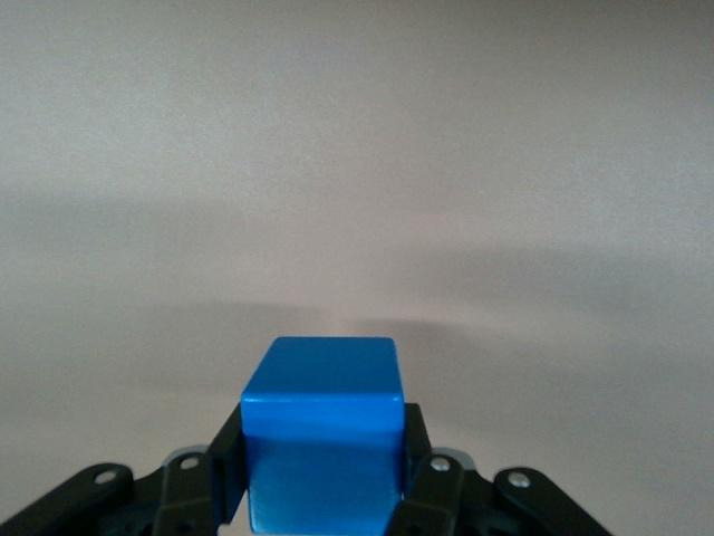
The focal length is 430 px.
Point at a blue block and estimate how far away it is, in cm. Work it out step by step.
Position in the image: (324, 396)
Edge pixels: (245, 436), (402, 436)
Apparent size = 402 - 245 = 157 px
Actual size ~ 4.7 cm
Depth = focal length * actual size / apparent size = 430 * 4.7 / 157 = 12.9 cm
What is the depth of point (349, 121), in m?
0.234
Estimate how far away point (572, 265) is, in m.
0.242
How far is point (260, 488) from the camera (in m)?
0.132
